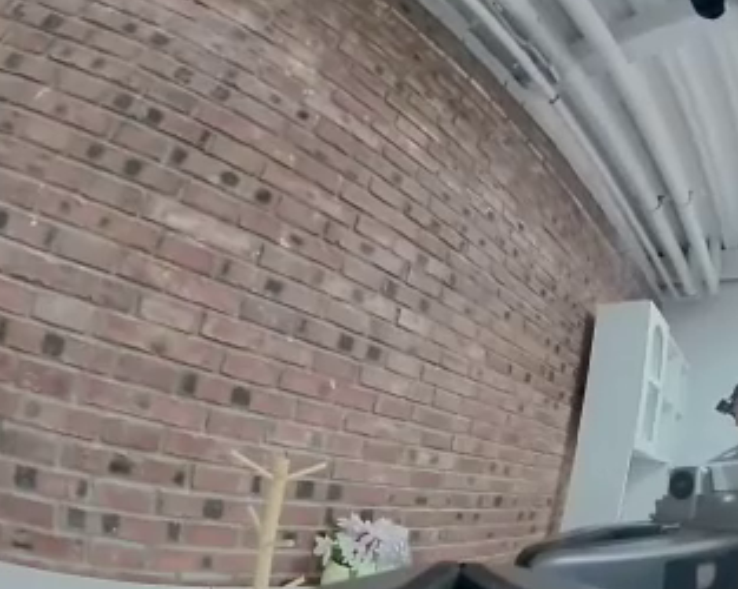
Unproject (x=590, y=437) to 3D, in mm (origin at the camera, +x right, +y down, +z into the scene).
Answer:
(916, 565, 1206)

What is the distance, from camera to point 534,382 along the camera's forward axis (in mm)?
1234

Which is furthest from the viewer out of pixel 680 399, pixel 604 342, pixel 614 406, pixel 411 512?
pixel 680 399

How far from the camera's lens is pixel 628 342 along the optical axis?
1.276 m

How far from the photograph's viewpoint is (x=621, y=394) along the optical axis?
46.80 inches

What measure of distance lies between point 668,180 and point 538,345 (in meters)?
1.111

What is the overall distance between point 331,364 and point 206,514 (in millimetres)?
423

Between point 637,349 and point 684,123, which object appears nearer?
point 637,349

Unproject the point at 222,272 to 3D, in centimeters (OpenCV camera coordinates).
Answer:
(-29.7, -5.2, 75.1)

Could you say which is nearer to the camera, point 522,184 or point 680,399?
point 522,184

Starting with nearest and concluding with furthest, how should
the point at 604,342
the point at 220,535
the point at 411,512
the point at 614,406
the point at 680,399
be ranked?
the point at 220,535, the point at 411,512, the point at 614,406, the point at 604,342, the point at 680,399

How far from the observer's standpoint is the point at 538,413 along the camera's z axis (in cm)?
122.6

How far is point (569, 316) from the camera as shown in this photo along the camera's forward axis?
143.4 cm

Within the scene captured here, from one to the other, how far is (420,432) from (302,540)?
421 millimetres

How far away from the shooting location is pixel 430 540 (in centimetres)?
87.1

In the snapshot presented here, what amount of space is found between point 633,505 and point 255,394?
1.844m

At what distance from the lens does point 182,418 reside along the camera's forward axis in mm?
654

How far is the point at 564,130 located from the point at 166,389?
5.871 feet

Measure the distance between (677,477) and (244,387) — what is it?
0.740 metres

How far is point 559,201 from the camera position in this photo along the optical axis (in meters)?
1.519

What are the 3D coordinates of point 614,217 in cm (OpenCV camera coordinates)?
(140.4, -53.6, 184.7)

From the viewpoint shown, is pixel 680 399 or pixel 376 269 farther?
pixel 680 399

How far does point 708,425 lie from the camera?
154.3 cm
